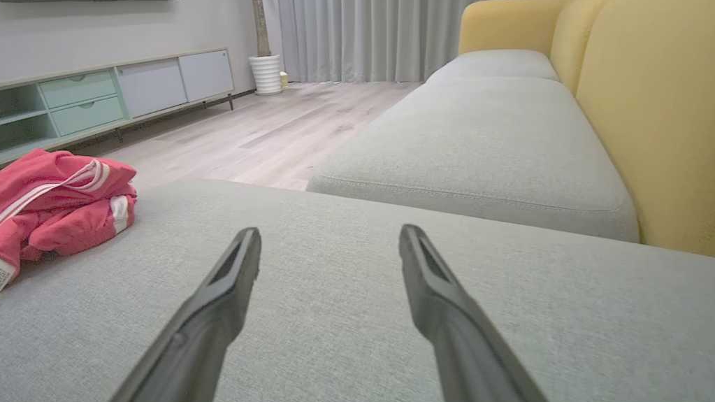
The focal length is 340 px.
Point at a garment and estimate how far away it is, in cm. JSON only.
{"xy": [55, 203], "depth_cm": 41.5}
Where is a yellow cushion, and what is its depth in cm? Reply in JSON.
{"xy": [674, 96], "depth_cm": 49.3}
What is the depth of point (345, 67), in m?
3.91
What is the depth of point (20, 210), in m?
0.39
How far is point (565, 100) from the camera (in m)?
1.01
